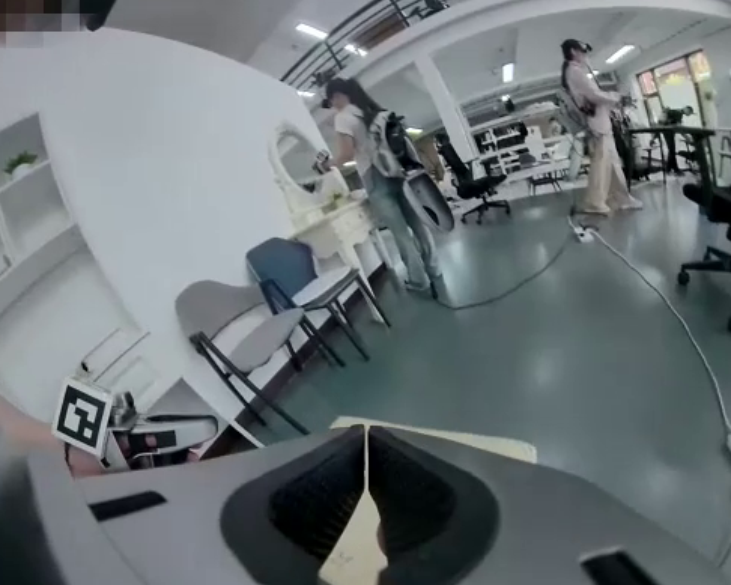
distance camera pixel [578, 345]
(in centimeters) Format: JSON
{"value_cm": 73.1}
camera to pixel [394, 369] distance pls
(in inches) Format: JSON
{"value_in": 43.2}
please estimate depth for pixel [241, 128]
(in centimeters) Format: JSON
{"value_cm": 149.2}
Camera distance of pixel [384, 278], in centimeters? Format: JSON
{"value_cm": 225.4}
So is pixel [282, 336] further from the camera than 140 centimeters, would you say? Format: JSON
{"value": false}
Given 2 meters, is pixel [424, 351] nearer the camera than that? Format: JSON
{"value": true}
